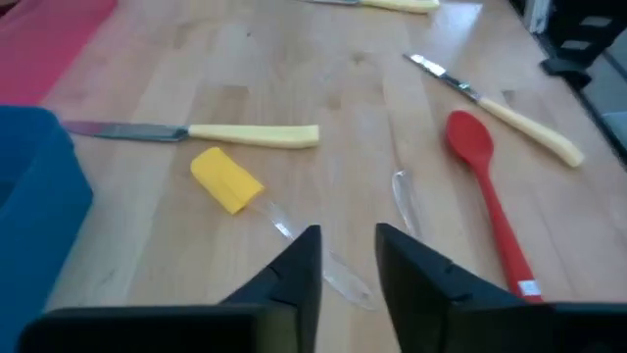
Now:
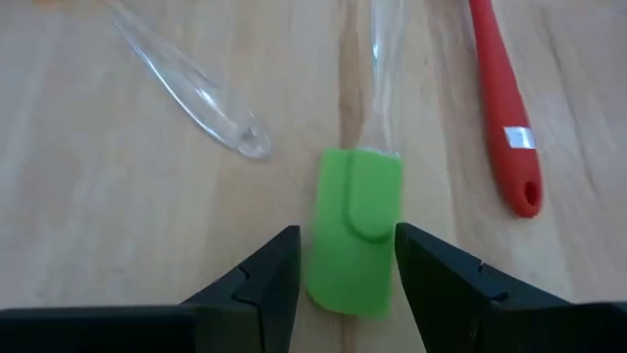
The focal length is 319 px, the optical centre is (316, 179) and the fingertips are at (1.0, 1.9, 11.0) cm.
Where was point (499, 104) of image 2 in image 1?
[512, 263]
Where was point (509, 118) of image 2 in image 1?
[521, 273]
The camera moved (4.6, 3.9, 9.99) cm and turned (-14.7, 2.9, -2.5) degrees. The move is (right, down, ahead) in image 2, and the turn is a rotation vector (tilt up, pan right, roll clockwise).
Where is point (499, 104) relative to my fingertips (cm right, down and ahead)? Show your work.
Same point in image 1: (512, 263)
Lens distortion: small
Without the rotation = (512, 263) rotated by (14.7, -2.9, 2.5) degrees = (482, 186)
Shift in y = 186 − 104 = 82 px
Pixels from centre = 186 − 179 = 7 px
Depth = (focal length × move down − pixels from centre × move ahead) / shift = (319 × 3.9 − 7 × 9.99) / 82 = (1244.1 − 69.93) / 82 = 1174.17 / 82 = 14.3 cm
Right of the camera = (x − centre x) × depth / focal length = (499 − 316) × 14.3 / 319 = 8.2 cm
Down from the camera = (y − centre y) × depth / focal length = (104 − 179) × 14.3 / 319 = -3.4 cm
From the fingertips = (right, down, depth) − fingertips = (8.2, -3.4, 14.3) − (1.0, 1.9, 11.0) = (7.2, -5.3, 3.3) cm
Between the fingers? no
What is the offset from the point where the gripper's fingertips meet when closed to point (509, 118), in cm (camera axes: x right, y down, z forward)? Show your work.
Same point in image 1: (521, 273)
Lens distortion: small
Without the rotation = (521, 273) rotated by (14.7, -2.9, 2.5) degrees = (489, 195)
Shift in y = 195 − 118 = 77 px
Pixels from centre = 195 − 179 = 16 px
Depth = (focal length × move down − pixels from centre × move ahead) / shift = (319 × 3.9 − 16 × 9.99) / 77 = (1244.1 − 159.84) / 77 = 1084.26 / 77 = 14.1 cm
Right of the camera = (x − centre x) × depth / focal length = (509 − 316) × 14.1 / 319 = 8.5 cm
Down from the camera = (y − centre y) × depth / focal length = (118 − 179) × 14.1 / 319 = -2.7 cm
From the fingertips = (right, down, depth) − fingertips = (8.5, -2.7, 14.1) − (1.0, 1.9, 11.0) = (7.5, -4.6, 3.1) cm
Between the fingers? no
